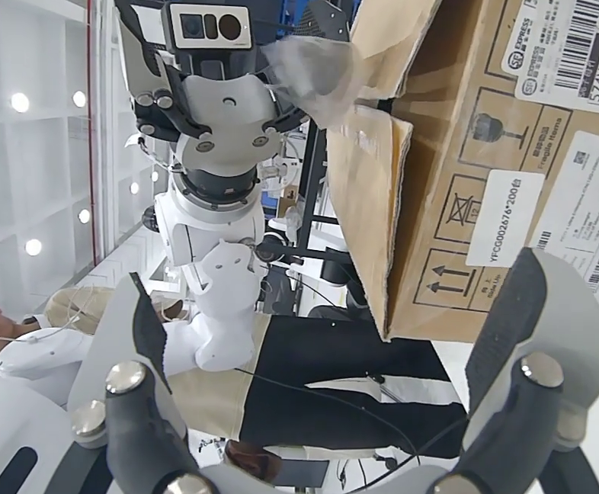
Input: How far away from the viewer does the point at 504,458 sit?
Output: 6.0 cm
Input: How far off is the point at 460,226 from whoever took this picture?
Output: 18.0 cm
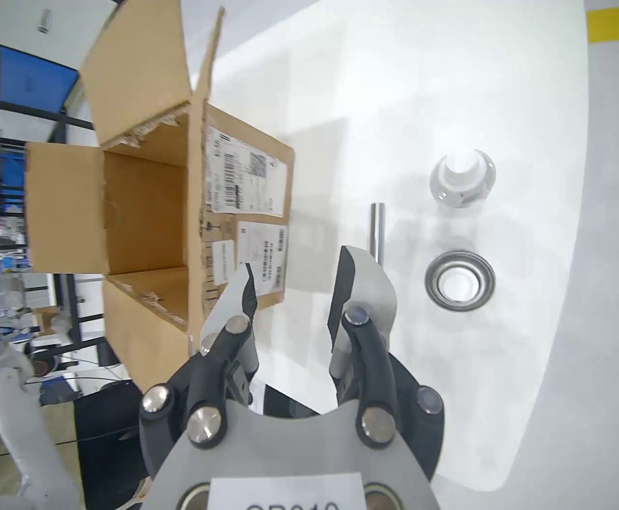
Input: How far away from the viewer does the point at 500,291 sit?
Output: 21.5 cm
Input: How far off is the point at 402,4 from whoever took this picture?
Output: 24.2 cm
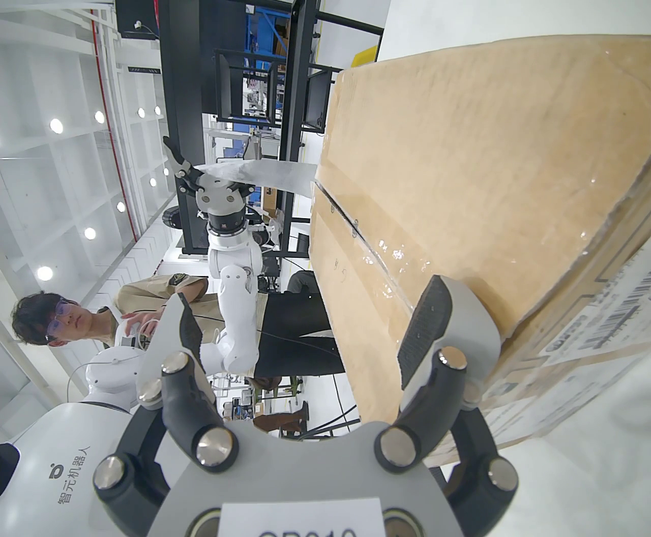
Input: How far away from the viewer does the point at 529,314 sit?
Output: 7.2 cm
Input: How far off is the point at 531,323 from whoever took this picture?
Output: 7.2 cm
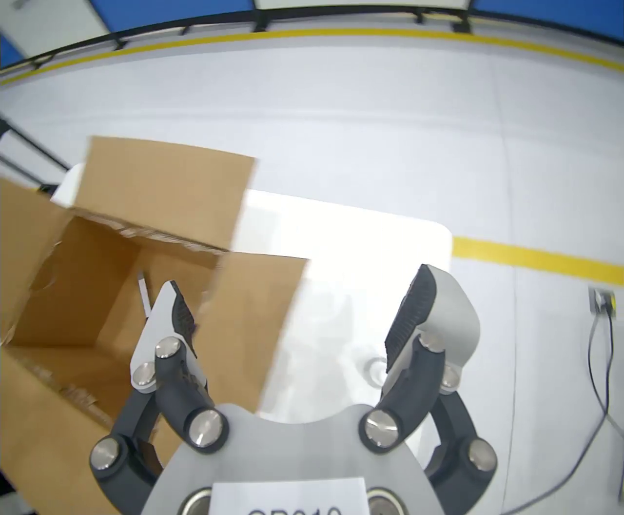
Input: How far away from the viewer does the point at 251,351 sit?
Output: 20.7 cm
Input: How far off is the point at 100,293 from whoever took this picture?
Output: 42.9 cm
